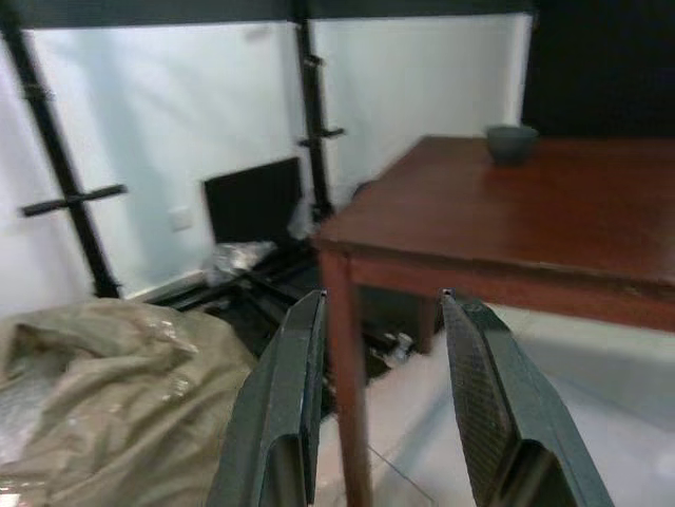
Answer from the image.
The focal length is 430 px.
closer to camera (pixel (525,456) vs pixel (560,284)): Pixel (525,456)
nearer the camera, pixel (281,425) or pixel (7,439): Pixel (281,425)
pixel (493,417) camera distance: 7.4 cm
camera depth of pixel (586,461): 6.4 cm
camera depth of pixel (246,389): 7.8 cm
